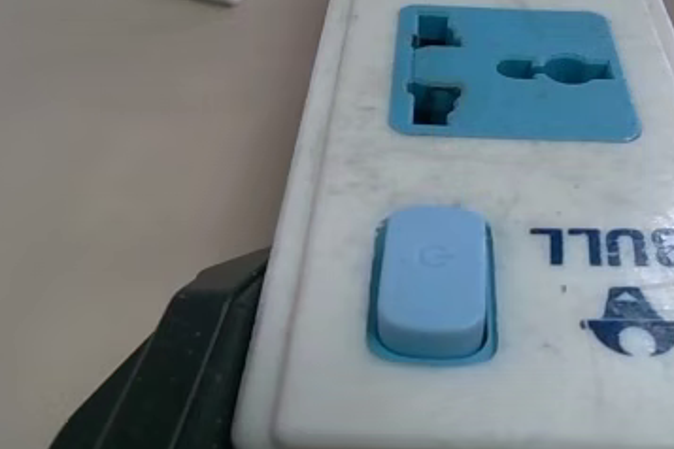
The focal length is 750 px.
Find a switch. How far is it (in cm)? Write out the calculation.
Position in the image: (433, 291)
Edge pixels: (380, 282), (489, 282)
Span in pixels = 489 - 380 = 109 px
Physical span ~ 1.1 cm
Depth = focal length * physical span / span in pixels = 750 * 1.1 / 109 = 7.6 cm
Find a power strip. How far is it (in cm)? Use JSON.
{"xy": [529, 370], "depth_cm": 7.0}
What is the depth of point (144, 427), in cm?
6.3
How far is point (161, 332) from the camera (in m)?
0.075
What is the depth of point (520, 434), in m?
0.065
